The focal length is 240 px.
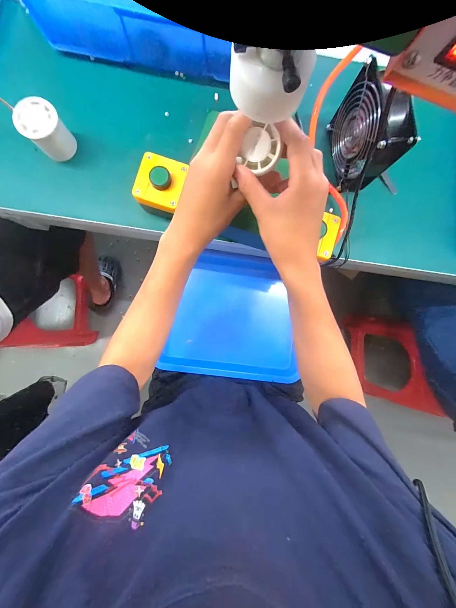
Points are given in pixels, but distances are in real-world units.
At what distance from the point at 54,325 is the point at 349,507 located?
1212mm

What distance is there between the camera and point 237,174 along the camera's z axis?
251 mm

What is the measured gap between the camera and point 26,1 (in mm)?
324

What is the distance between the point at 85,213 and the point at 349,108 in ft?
2.05

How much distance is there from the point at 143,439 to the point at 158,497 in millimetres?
59

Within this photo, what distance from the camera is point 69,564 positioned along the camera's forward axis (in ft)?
0.53

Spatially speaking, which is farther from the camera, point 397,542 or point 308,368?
point 308,368

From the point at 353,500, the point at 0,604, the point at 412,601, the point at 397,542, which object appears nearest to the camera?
the point at 0,604

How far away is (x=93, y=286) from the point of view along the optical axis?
3.038ft

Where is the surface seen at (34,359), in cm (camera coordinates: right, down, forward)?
(-86.5, 24.7, 106.3)

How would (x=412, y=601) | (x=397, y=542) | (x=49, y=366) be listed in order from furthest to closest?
(x=49, y=366), (x=397, y=542), (x=412, y=601)

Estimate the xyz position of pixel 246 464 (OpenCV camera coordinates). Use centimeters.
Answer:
(2.2, 19.5, 28.8)

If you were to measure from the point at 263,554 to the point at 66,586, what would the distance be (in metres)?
0.14

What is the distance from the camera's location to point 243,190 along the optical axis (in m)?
0.26

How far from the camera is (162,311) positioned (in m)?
0.34

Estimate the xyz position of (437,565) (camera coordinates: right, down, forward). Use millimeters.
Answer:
(150, 187, 170)

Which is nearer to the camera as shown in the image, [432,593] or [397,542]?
[432,593]

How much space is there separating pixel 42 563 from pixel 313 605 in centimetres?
18.1

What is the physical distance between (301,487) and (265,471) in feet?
0.14

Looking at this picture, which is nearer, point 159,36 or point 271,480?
point 271,480

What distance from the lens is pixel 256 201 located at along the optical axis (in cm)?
25.2

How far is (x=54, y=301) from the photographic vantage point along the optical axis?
3.348 ft

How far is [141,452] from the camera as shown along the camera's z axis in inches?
10.16
